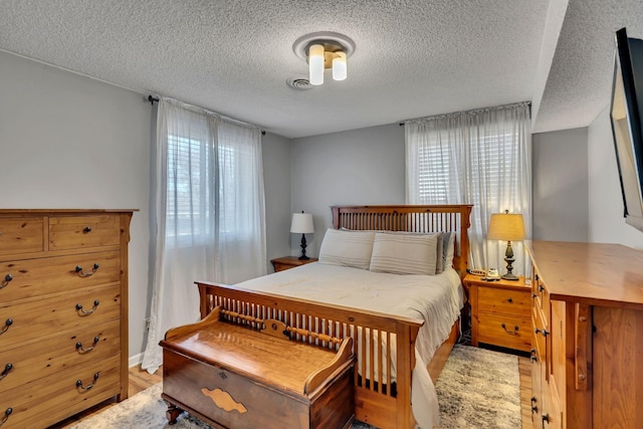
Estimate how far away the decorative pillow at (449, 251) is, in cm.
308.8
